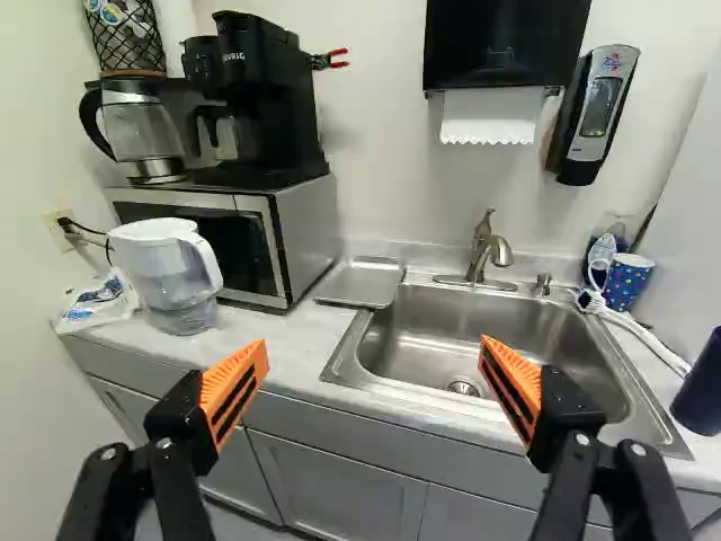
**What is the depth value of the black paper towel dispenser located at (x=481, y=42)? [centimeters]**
I'd estimate 50.4 centimeters.

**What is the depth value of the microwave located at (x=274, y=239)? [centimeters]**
I'd estimate 61.1 centimeters.

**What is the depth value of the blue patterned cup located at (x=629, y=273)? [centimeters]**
I'd estimate 65.5 centimeters.

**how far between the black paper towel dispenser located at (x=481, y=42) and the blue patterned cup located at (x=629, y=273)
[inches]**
It's about 24.8 inches.

